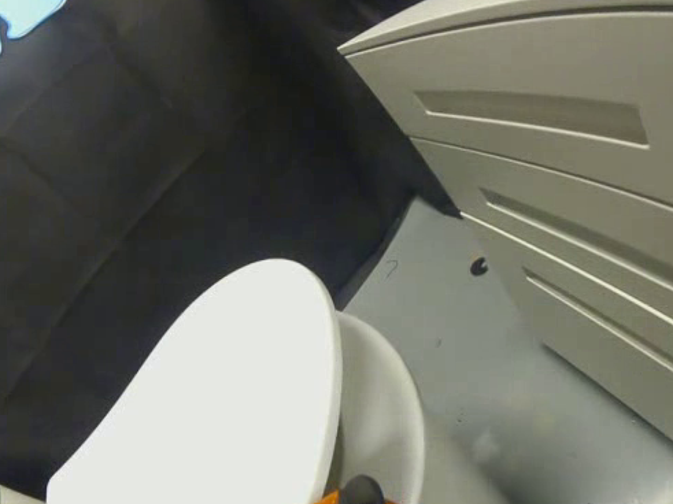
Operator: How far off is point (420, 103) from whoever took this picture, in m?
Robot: The distance from the camera to point (420, 103) comes out to 0.344 meters.
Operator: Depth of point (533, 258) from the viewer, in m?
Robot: The distance from the camera to point (533, 258) is 0.397 meters.
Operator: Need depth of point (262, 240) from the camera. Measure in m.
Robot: The distance from the camera to point (262, 240) comes out to 1.033 meters.
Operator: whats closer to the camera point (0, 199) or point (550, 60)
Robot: Of point (0, 199) and point (550, 60), the shallower in depth is point (550, 60).
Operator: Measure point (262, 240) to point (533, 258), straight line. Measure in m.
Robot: The real-world distance between point (262, 240) and point (533, 258) is approximately 0.731 meters.
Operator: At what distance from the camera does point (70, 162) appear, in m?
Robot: The scene depth at point (70, 162) is 0.809 meters.
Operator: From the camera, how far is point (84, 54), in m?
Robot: Point (84, 54) lies at roughly 0.782 meters from the camera.
